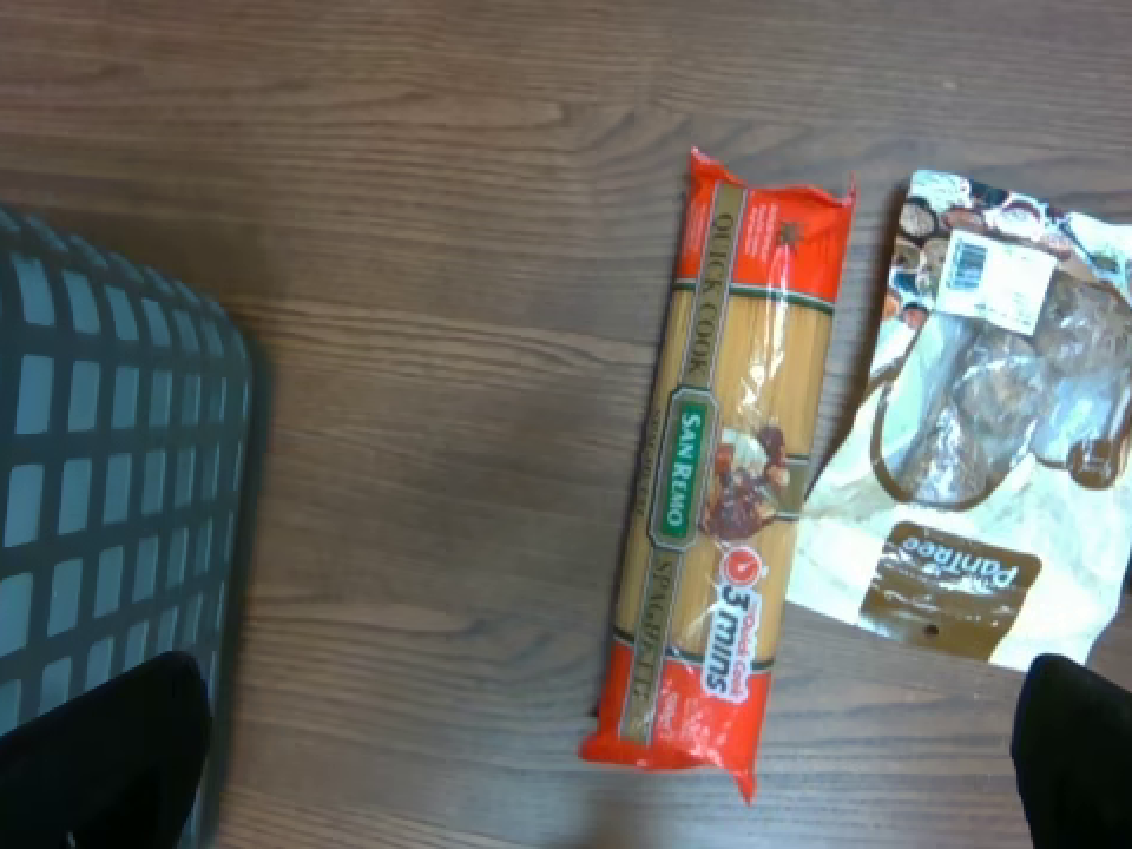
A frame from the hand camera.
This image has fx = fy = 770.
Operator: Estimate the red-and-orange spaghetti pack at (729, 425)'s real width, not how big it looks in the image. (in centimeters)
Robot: Somewhere near 8.0 cm.
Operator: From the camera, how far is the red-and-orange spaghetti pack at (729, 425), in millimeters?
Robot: About 368 mm.
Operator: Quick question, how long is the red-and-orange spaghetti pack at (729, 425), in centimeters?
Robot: I'd say 28.5 cm.
